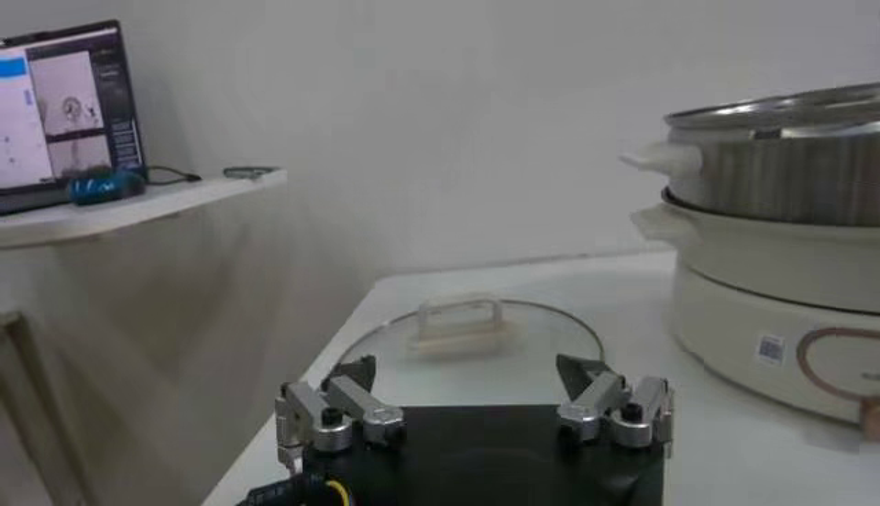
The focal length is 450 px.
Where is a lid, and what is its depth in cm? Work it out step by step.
Position in the image: (469, 352)
Endpoints: (349, 349), (602, 349)
Span in pixels = 602 − 349 = 253 px
Physical span ≈ 28.9 cm
Distance from the camera = focal length × physical span / span in pixels = 450 × 28.9 / 253 = 51.4 cm
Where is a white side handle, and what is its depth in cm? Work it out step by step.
Position in the image: (667, 158)
Endpoints: (622, 154), (701, 163)
Span in pixels = √((701 − 622)² + (163 − 154)²) = 80 px
Physical span ≈ 6.8 cm
Distance from the camera = focal length × physical span / span in pixels = 450 × 6.8 / 80 = 38.2 cm
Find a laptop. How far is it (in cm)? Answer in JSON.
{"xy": [69, 118], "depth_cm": 73.1}
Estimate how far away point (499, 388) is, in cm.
42.7
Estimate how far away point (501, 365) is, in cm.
46.3
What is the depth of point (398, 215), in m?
0.78
